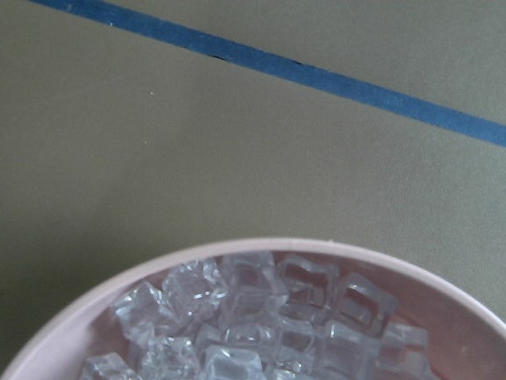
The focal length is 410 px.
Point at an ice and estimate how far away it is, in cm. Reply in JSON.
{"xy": [363, 307], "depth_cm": 17.0}
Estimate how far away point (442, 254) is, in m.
0.214
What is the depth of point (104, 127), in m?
0.208
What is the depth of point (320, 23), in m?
0.200
